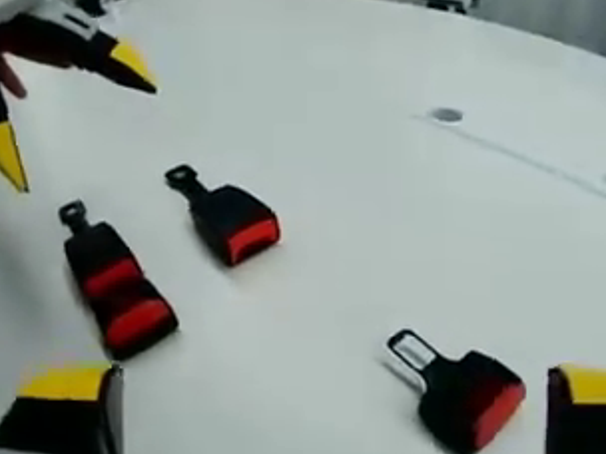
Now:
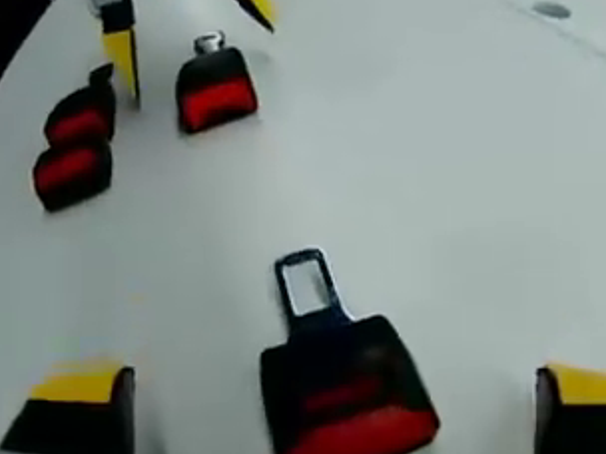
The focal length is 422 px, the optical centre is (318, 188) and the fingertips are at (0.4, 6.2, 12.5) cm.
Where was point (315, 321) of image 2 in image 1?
[436, 365]
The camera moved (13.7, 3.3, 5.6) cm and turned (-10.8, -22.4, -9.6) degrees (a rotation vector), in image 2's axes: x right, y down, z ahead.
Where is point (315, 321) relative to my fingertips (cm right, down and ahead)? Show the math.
In image 1: (436, 365)
Lens distortion: noticeable, but triangulation still works here
Corrected for the turn = (436, 365) rotated by (10.8, 22.4, 9.6) degrees = (598, 335)
Shift in x = 598 − 315 = 283 px
Pixels from centre = 598 − 318 = 280 px
Depth = (focal length × move right − pixels from centre × move ahead) ÷ shift = (422 × 13.7 − 280 × 5.6) ÷ 283 = (5781.4 − 1568) ÷ 283 = 4213.4 ÷ 283 = 14.9 cm
Right of the camera ≈ -0.1 cm
Down from the camera ≈ 4.9 cm
Offset = (right, down, depth) − fingertips = (-0.1, 4.9, 14.9) − (0.4, 6.2, 12.5) = (-0.5, -1.3, 2.4) cm
Between the fingers? no
